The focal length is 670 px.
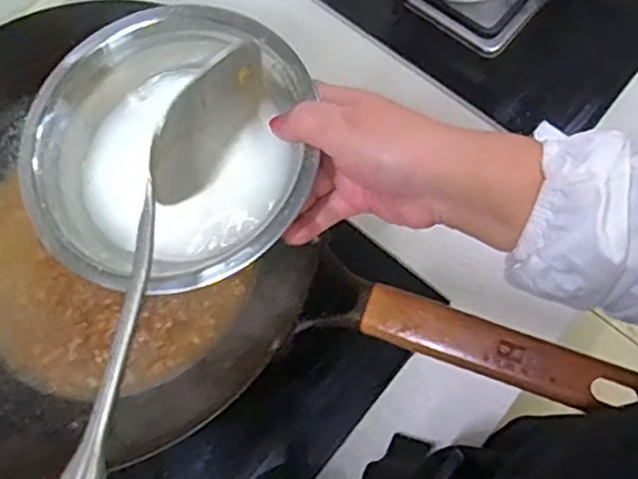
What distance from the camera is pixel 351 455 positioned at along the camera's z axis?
0.572m

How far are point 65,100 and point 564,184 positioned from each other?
0.297 metres

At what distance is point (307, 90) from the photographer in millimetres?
385

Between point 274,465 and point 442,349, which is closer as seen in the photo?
point 442,349

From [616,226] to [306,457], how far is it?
0.360 meters

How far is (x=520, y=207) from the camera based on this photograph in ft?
1.109

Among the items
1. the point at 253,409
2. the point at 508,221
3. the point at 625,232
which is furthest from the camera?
the point at 253,409

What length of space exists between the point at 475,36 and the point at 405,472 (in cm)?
42.8

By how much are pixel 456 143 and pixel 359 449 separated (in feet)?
1.060

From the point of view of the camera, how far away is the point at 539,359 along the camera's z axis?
14.99 inches

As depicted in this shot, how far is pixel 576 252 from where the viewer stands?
1.040 ft

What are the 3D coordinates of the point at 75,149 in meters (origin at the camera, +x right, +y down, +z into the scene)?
(-0.149, -0.056, 0.417)

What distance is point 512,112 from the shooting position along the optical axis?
25.76 inches

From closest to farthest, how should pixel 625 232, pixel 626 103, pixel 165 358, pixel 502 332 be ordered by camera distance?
pixel 625 232 → pixel 502 332 → pixel 165 358 → pixel 626 103

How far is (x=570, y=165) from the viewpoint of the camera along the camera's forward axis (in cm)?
31.6

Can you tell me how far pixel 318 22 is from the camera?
713 mm

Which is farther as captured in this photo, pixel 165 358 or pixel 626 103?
pixel 626 103

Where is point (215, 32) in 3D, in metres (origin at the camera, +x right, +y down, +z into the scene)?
(-0.064, -0.128, 0.409)

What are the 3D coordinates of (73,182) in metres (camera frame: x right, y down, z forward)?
(-0.149, -0.036, 0.414)

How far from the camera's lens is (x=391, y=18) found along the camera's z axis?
2.247 feet

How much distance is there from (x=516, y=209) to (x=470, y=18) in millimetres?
395

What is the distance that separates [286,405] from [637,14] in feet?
1.830
